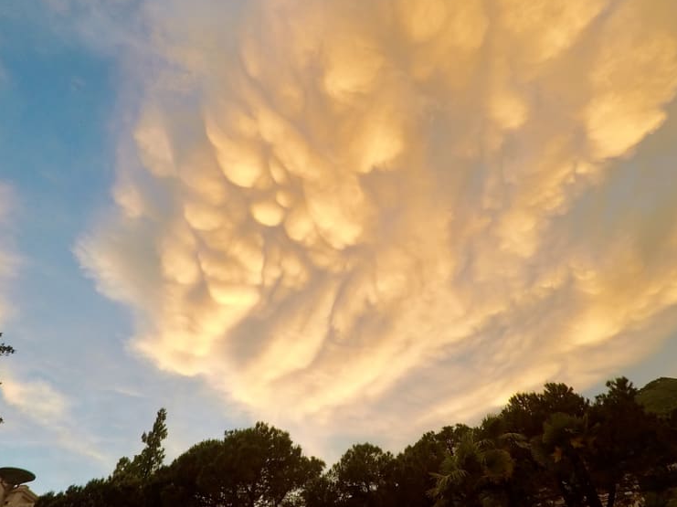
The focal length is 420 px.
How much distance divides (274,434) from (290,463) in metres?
2.42

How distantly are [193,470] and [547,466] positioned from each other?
24.0 meters

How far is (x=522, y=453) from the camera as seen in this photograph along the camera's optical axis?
24650 mm

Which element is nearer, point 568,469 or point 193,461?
point 568,469

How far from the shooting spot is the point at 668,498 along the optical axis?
67.2 feet

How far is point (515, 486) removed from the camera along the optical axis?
22.7 meters

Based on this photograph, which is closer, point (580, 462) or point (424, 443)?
point (580, 462)

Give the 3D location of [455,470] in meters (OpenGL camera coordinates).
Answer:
(5.50, -10.29, -19.57)

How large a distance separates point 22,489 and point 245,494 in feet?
94.7

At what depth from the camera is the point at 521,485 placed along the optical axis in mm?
22847

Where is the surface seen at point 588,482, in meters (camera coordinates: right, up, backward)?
(11.99, -11.03, -19.95)

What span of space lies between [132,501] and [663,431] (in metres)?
34.7

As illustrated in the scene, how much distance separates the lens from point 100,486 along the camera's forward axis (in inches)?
1206

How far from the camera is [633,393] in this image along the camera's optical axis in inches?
953

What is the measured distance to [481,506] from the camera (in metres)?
19.9

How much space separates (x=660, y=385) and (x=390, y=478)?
71861 mm

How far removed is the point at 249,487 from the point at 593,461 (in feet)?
72.2

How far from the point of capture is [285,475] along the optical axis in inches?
1195

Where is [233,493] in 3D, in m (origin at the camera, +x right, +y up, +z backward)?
(-7.48, -17.08, -29.21)

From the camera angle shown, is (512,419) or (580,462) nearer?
(580,462)

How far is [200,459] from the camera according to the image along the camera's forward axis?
101ft
